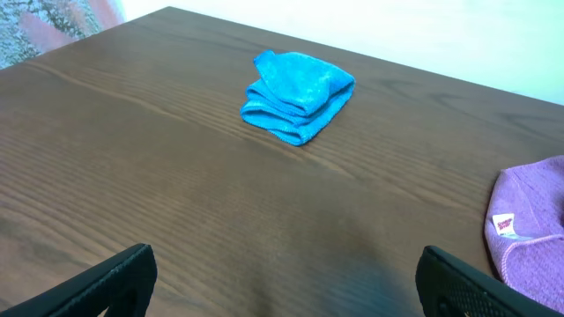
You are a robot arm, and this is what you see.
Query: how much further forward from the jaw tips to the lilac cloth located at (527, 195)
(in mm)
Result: 201 mm forward.
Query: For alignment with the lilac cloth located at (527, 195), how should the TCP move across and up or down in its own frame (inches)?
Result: Go 10.9 in to the right and 4.2 in down.
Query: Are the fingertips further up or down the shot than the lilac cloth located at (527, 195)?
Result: In the shot, the fingertips appear further down.
